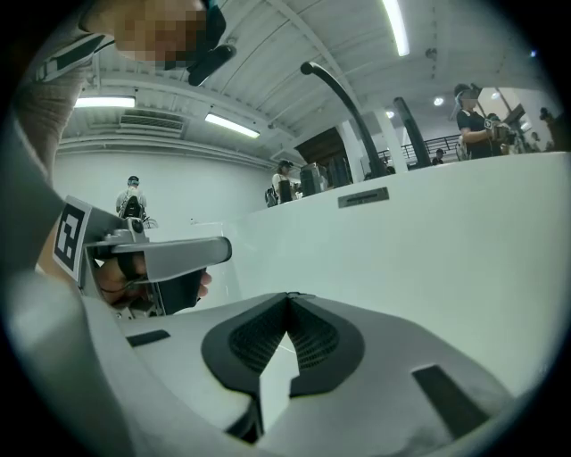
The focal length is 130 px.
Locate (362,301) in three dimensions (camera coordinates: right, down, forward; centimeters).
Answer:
(17.2, 17.4, 26.2)

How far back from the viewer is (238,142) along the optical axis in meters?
3.090

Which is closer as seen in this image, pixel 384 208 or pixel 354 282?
pixel 384 208

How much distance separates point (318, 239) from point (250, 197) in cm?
381.3

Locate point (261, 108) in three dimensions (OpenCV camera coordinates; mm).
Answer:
(-512, -2344, 2163)

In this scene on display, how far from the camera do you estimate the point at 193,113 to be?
1.809m

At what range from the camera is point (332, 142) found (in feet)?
10.614

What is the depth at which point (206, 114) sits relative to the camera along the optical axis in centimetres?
194.0

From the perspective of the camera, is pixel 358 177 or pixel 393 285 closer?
pixel 393 285

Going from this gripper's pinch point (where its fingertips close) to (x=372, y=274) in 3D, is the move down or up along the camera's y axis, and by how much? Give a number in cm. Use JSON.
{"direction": "down", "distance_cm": 5.0}

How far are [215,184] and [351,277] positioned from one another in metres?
3.628

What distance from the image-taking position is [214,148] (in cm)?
265.1

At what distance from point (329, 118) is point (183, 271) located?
3.540 metres

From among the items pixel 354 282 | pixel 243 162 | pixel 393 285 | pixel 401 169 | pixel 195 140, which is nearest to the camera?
pixel 393 285

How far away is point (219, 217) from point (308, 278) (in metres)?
3.284

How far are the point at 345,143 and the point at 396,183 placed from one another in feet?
10.912

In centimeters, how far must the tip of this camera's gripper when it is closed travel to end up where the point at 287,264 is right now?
31.4

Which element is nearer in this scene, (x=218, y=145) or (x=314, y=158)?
(x=218, y=145)

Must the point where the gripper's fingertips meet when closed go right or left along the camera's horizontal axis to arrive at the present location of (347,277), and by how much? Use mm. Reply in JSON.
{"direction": "right", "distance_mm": 146}

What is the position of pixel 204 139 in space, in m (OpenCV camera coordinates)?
(-2.016, -2.097, 2.647)

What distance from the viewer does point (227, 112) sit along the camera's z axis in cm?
203.5

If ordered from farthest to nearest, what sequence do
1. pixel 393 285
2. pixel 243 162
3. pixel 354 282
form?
1. pixel 243 162
2. pixel 354 282
3. pixel 393 285

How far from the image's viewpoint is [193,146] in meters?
2.319

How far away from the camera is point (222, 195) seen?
322.6 centimetres

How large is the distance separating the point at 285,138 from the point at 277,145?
0.314 meters

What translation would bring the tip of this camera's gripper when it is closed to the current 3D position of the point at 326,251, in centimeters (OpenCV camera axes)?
(10.4, 1.0, 21.2)

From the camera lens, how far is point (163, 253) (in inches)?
3.57
